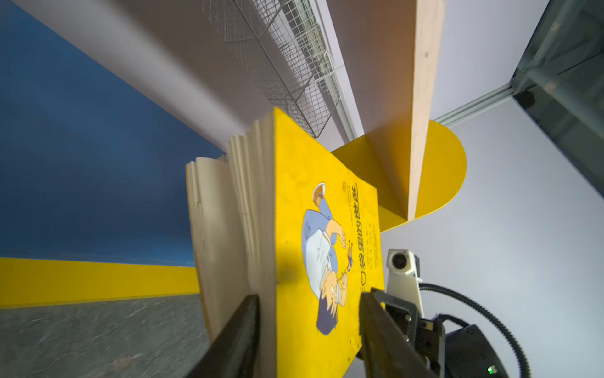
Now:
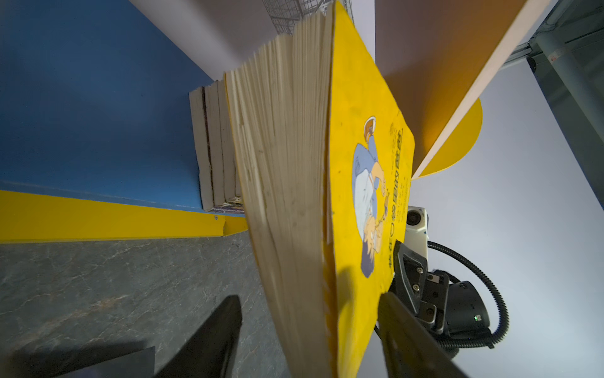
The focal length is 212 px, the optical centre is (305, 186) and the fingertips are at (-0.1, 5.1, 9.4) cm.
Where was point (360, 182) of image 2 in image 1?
[313, 243]
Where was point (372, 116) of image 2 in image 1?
[321, 182]
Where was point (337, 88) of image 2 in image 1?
[281, 172]
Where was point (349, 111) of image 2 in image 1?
[295, 186]
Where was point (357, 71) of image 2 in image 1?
[300, 153]
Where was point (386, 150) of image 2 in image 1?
[342, 206]
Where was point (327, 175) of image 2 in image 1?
[273, 249]
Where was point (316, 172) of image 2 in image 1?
[266, 247]
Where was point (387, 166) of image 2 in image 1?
[345, 220]
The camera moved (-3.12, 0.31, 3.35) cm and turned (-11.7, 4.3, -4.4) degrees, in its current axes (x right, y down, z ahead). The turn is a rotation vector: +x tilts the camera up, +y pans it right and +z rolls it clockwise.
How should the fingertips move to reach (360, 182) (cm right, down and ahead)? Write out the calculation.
Same point in image 1: (313, 243)
Lens distortion: small
With the camera's turn undone = (313, 243) rotated by (11.7, -4.3, 4.4) degrees = (294, 198)
Shift in x = 294 − 360 = -66 px
Pixels from centre = 294 − 305 = -11 px
Depth = (focal length × move right − pixels from centre × move ahead) ÷ shift = (212 × (-3.12) − (-11) × 3.35) ÷ (-66) = (-661.44 − (-36.85)) ÷ (-66) = -624.59 ÷ (-66) = 9.5 cm
Right of the camera = (x − centre x) × depth ÷ focal length = (360 − 305) × 9.5 ÷ 212 = 2.5 cm
Down from the camera = (y − centre y) × depth ÷ focal length = (182 − 186) × 9.5 ÷ 212 = -0.2 cm
Offset = (right, down, depth) − fingertips = (2.5, -0.2, 9.5) − (-0.1, 5.1, 9.4) = (2.6, -5.3, 0.1) cm
Is that point where the fingertips would close? no
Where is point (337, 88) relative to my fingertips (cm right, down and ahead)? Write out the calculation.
Same point in image 1: (281, 172)
Lens distortion: small
With the camera's turn undone = (281, 172) rotated by (11.7, -4.3, 4.4) degrees = (266, 124)
Shift in x = 266 − 337 = -71 px
Pixels from centre = 266 − 305 = -39 px
Depth = (focal length × move right − pixels from centre × move ahead) ÷ shift = (212 × (-3.12) − (-39) × 3.35) ÷ (-71) = (-661.44 − (-130.65)) ÷ (-71) = -530.79 ÷ (-71) = 7.5 cm
Right of the camera ≈ 1.1 cm
Down from the camera ≈ -3.2 cm
Offset = (right, down, depth) − fingertips = (1.1, -3.2, 7.5) − (-0.1, 5.1, 9.4) = (1.2, -8.3, -1.9) cm
Is that point where the fingertips would close? no
